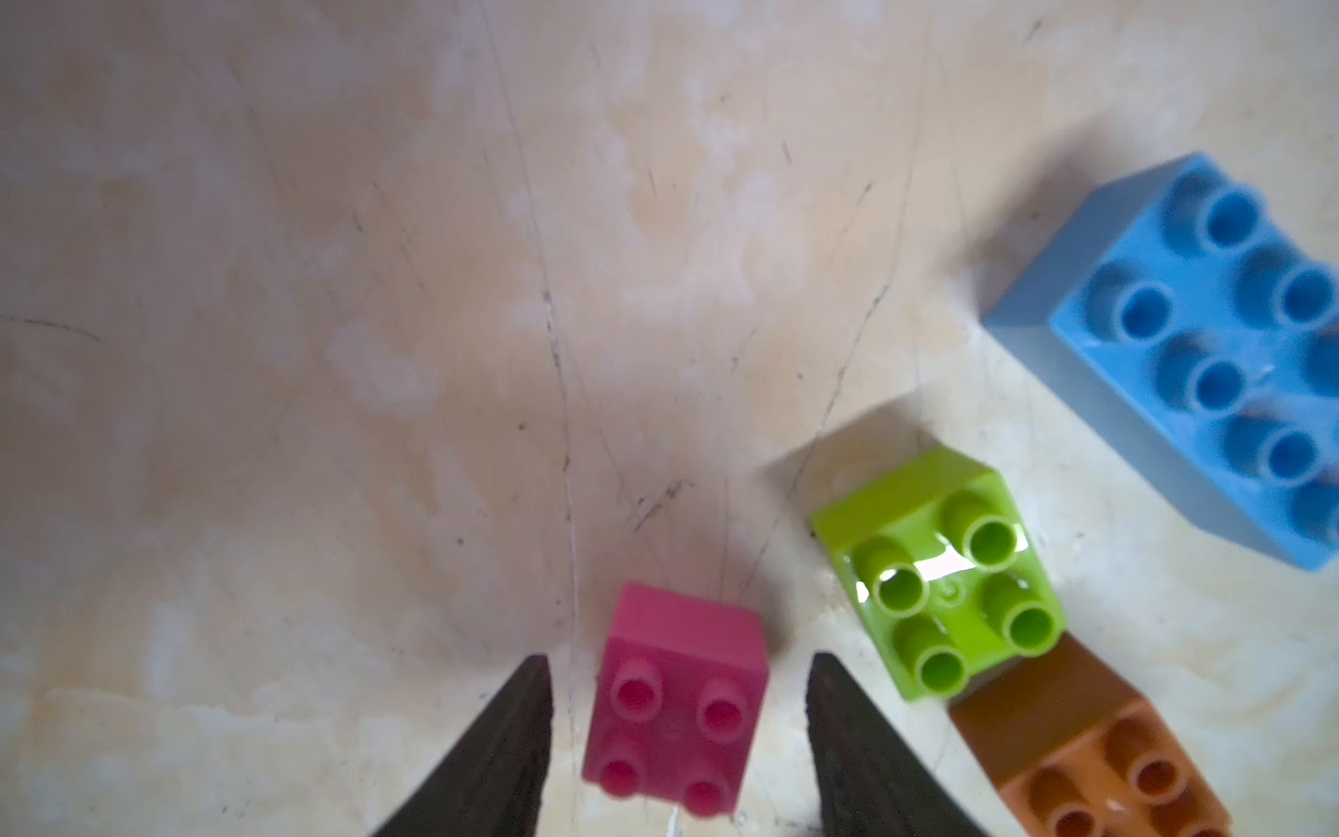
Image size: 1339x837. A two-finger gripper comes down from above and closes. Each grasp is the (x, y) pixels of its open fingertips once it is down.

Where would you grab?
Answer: [[794, 616], [1044, 490]]

